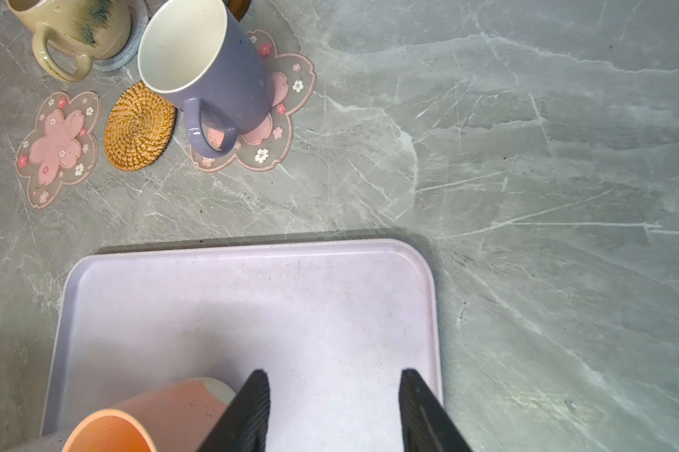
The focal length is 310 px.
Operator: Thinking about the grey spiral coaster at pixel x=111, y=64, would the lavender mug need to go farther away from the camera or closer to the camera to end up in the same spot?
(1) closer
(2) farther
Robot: 2
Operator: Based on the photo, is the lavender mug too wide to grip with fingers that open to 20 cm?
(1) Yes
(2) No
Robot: 2
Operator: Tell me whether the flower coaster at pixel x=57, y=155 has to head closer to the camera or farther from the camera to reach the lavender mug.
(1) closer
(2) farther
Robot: 1
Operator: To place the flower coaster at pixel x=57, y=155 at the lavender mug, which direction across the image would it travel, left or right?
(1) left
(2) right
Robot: 2
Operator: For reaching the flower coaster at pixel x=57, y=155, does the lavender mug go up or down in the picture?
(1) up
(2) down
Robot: 2
